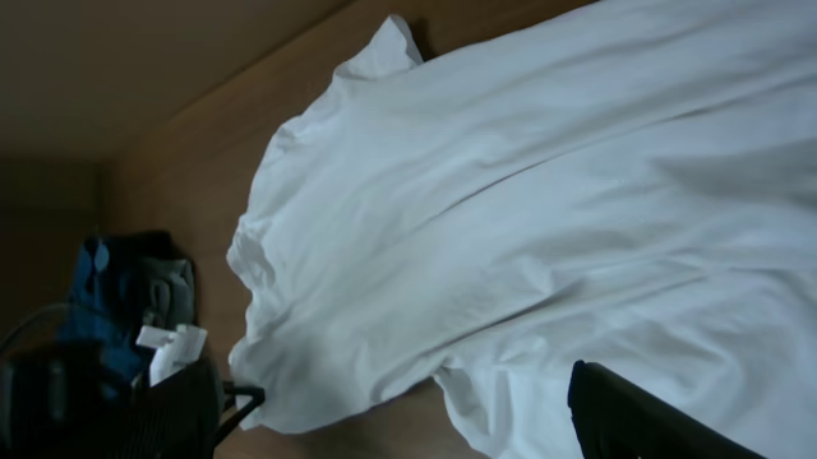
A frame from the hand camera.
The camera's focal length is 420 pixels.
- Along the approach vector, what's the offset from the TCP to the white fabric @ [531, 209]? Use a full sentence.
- The gripper's remaining advance to be level with the white fabric @ [531, 209] is 0.219 metres.
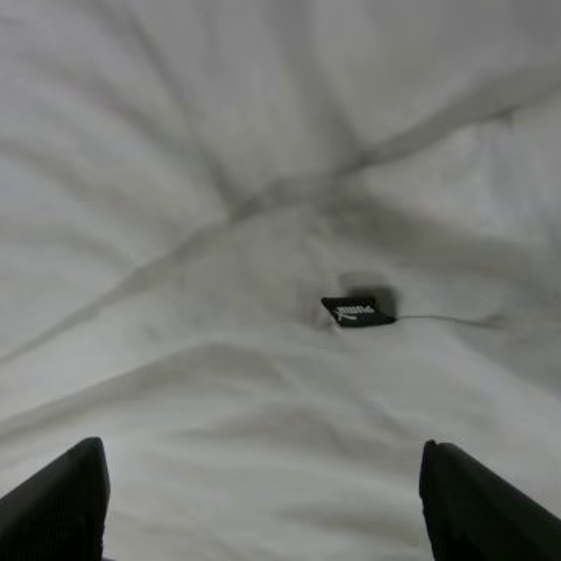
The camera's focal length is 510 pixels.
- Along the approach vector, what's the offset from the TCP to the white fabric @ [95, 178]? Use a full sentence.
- The gripper's remaining advance to be level with the white fabric @ [95, 178] is 0.118 metres.
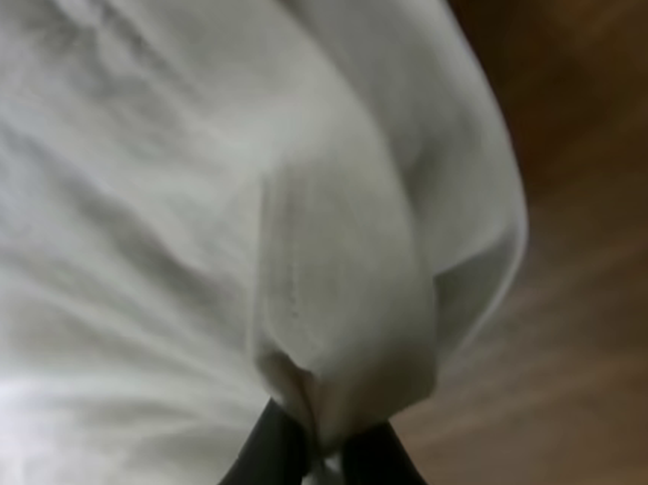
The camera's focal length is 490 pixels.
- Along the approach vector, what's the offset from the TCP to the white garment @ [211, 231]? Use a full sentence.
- The gripper's remaining advance to be level with the white garment @ [211, 231] is 0.021 metres.
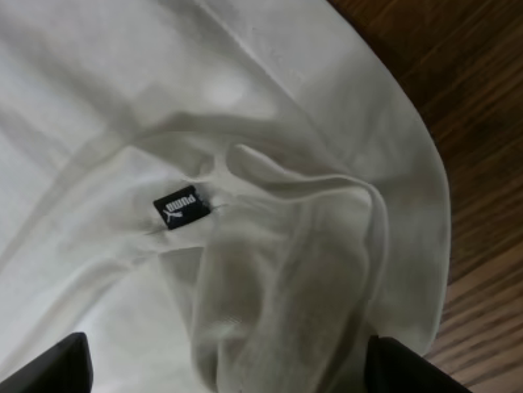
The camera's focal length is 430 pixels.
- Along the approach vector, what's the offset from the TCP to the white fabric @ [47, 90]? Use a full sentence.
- The gripper's remaining advance to be level with the white fabric @ [47, 90] is 0.104 metres.
